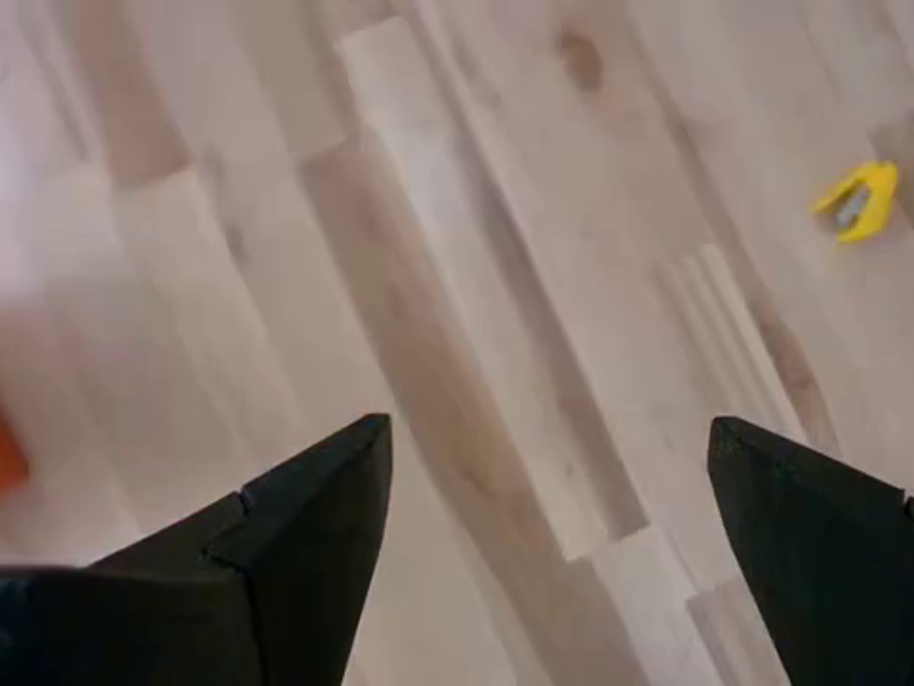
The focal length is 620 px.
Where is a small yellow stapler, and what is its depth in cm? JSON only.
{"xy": [857, 201], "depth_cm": 29.8}
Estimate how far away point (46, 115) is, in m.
0.29
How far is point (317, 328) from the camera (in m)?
0.29
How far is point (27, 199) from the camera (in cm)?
29.0
